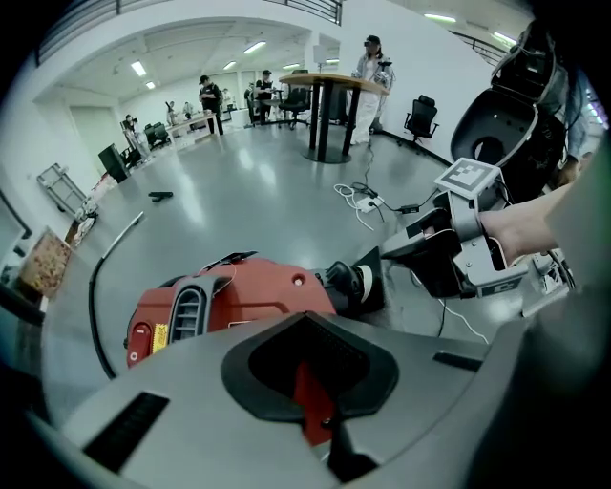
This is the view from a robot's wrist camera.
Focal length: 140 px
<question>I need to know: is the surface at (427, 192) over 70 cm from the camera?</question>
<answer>Yes</answer>
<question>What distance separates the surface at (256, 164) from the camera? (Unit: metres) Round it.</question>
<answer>Depth: 1.24 m.</answer>
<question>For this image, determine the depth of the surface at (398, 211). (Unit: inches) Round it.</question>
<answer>Roughly 35 in.</answer>
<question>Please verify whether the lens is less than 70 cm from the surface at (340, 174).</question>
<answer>No</answer>
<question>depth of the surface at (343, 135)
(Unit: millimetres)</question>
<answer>Close to 2239 mm.</answer>
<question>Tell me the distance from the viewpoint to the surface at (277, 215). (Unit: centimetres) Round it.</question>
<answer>Roughly 82 cm from the viewpoint.</answer>
